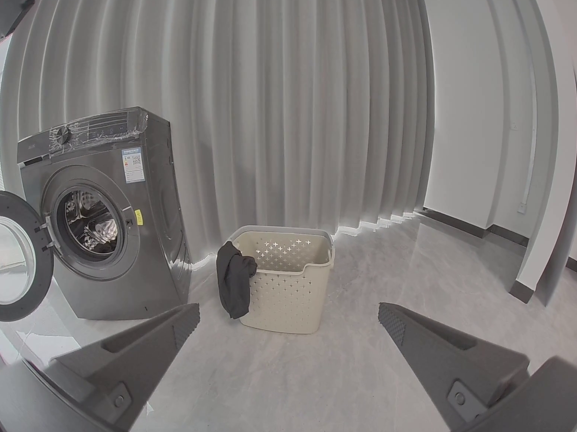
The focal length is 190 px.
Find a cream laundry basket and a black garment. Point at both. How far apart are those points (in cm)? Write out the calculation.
Cream laundry basket: pixel (289, 295), depth ≈ 60.2 cm
Black garment: pixel (235, 281), depth ≈ 54.8 cm
Offset across the image ≈ 17.7 cm
Depth offset = 60.2 - 54.8 = 5.4 cm
Straight-line distance = √(offset across the image² + depth offset²) = √(17.7² + 5.4²) = 18.5 cm
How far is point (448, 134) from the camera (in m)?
1.488
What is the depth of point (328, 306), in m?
0.806
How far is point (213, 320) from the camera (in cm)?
71.7
